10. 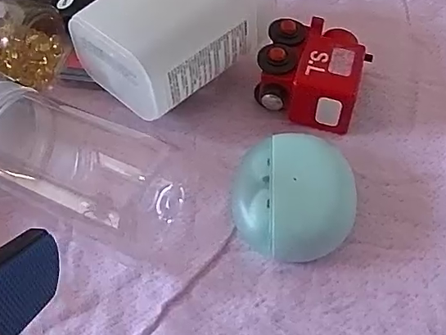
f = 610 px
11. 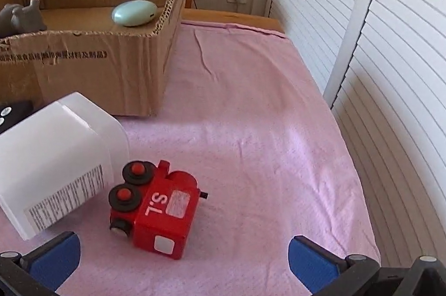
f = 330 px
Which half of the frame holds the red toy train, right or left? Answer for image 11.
left
